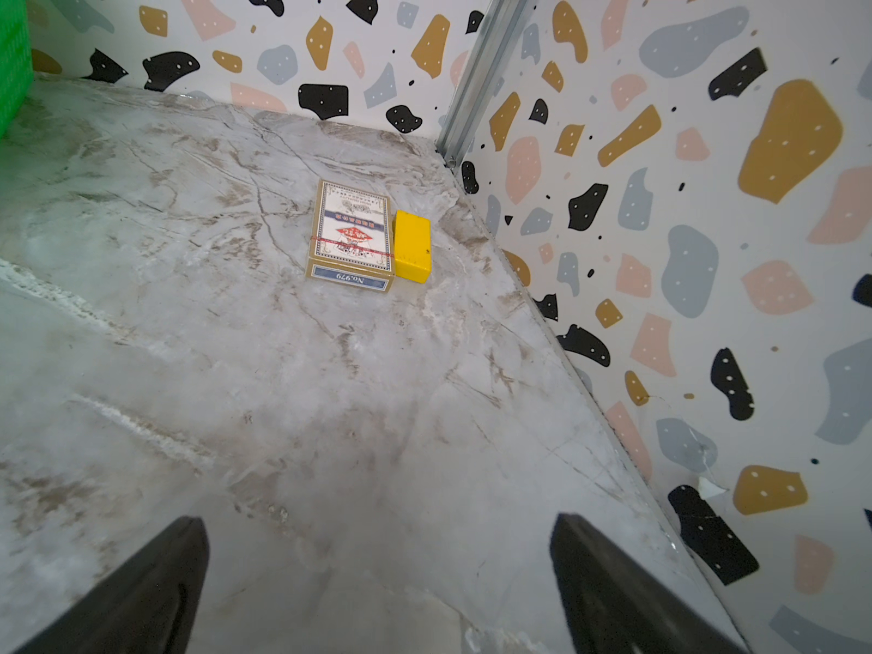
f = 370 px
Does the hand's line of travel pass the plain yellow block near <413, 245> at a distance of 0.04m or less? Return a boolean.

true

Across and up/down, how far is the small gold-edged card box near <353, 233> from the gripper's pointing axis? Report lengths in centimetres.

2.3 to the left, then 2.5 up

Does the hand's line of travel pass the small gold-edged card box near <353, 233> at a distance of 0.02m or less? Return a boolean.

false

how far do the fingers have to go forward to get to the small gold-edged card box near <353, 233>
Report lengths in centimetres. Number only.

19.9

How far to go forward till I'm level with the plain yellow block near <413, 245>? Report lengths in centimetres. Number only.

21.7

